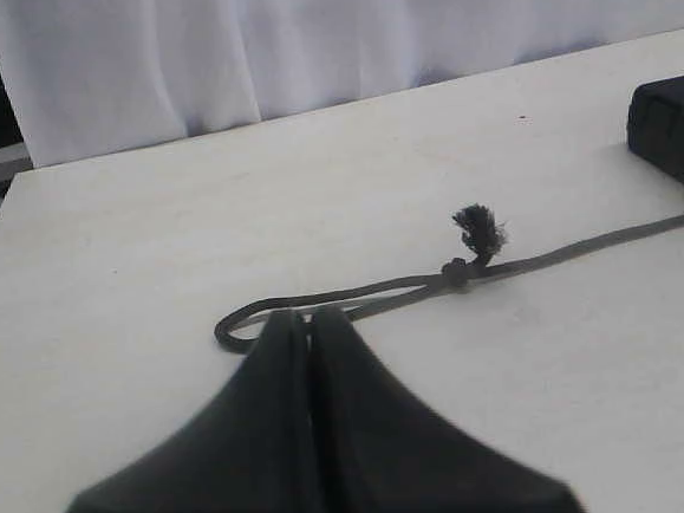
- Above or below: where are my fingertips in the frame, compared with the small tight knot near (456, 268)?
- below
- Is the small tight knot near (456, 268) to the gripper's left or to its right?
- right
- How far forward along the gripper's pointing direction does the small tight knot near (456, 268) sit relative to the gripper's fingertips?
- 0.273 meters
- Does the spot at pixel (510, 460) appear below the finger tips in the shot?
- yes
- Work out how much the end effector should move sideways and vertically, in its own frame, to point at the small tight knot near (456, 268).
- right 0.106 meters, then down 0.104 meters
